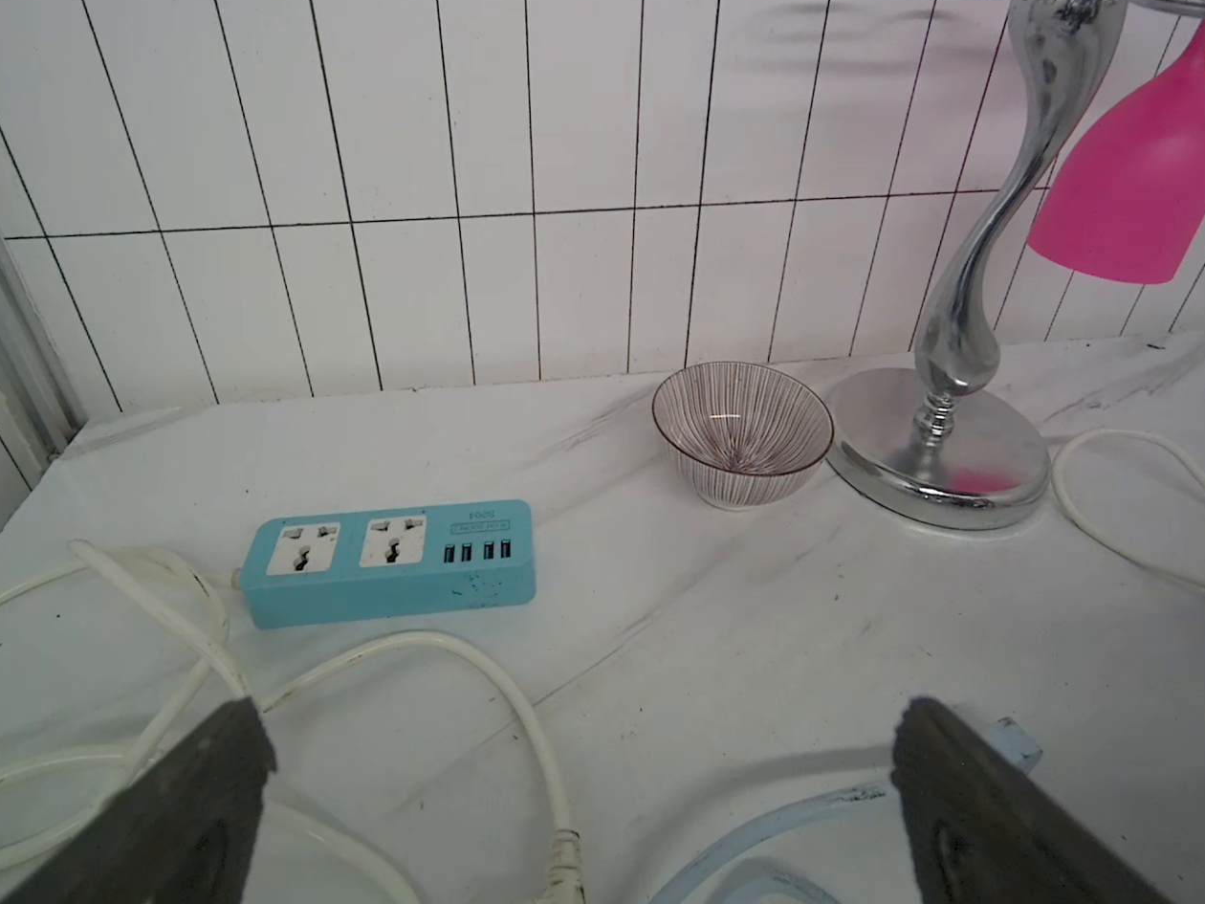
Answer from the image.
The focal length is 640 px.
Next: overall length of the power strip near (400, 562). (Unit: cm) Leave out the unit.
15.5
